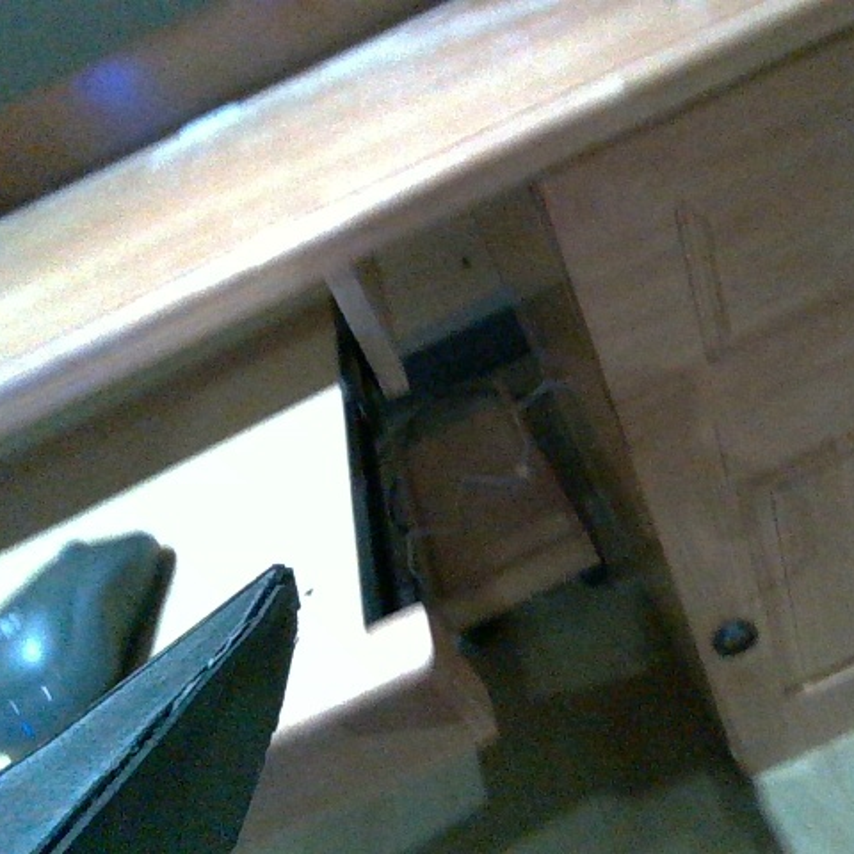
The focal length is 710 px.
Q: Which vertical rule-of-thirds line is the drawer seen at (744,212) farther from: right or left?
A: left
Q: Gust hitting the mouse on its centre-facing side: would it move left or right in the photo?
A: left
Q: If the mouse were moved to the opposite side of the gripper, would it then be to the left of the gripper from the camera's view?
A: no
